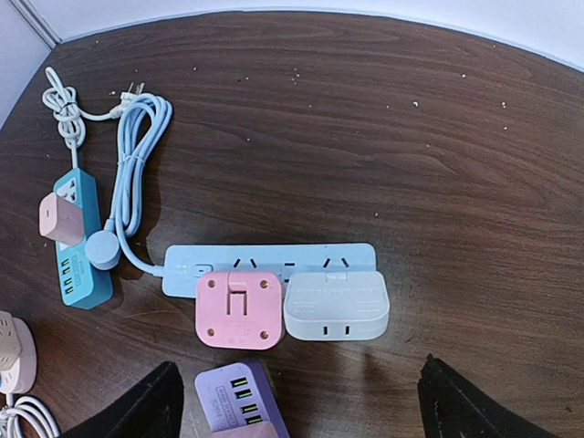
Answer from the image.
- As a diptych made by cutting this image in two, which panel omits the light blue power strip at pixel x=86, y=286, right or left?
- Right.
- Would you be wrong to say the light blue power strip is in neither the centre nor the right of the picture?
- No.
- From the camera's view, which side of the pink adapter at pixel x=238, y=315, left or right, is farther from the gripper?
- Left.
